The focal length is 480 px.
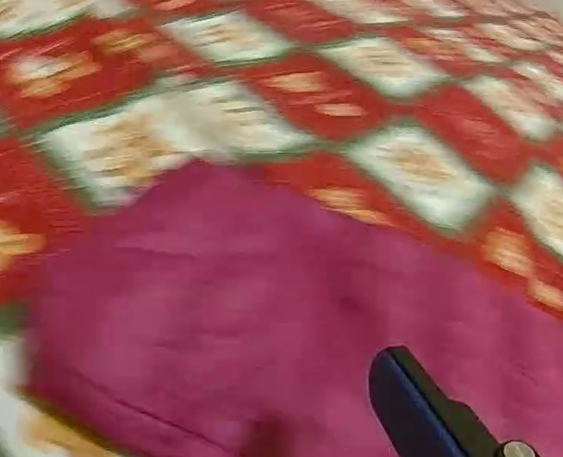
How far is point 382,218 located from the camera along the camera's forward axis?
257 mm

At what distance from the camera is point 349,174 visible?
27.6 cm

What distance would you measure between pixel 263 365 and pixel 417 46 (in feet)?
1.327

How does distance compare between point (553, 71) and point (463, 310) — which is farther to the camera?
point (553, 71)

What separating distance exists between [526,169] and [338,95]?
0.537ft

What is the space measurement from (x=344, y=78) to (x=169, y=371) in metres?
0.282

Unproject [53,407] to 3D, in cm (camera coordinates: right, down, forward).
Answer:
(-7.0, 5.9, 13.4)

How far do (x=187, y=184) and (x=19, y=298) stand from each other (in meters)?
0.082

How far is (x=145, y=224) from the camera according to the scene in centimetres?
17.4

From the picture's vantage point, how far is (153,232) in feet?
0.562

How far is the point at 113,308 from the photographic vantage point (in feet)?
0.479

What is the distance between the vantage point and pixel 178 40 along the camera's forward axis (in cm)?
33.5

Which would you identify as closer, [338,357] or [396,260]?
[338,357]

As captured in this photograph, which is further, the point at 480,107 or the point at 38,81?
the point at 480,107

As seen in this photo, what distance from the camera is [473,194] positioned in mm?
303

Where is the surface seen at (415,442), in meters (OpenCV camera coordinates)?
(0.030, 0.044, 0.093)

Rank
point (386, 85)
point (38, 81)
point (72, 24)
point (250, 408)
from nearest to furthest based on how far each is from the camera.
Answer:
point (250, 408) → point (38, 81) → point (72, 24) → point (386, 85)

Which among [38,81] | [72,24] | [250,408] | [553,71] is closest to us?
[250,408]

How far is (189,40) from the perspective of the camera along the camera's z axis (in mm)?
337

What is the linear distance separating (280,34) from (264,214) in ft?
0.822

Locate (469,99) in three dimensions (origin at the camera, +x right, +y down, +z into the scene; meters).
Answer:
(0.172, -0.110, 0.397)

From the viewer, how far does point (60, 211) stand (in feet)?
0.627
